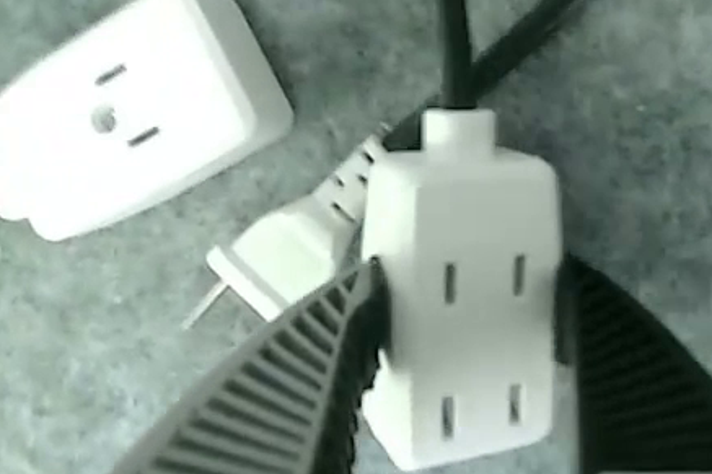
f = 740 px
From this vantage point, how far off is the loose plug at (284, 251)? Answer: Roughly 12.6 centimeters from the viewpoint.
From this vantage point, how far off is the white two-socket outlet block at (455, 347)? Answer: Roughly 10.7 centimeters from the viewpoint.
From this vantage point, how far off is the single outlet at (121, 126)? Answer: Roughly 12.1 centimeters from the viewpoint.
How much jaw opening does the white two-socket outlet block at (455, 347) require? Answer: My estimate is 2.5 centimeters.
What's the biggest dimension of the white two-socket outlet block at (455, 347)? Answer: It's 5.1 centimeters long.
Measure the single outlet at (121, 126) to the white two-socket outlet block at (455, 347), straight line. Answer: Roughly 6.5 centimeters.
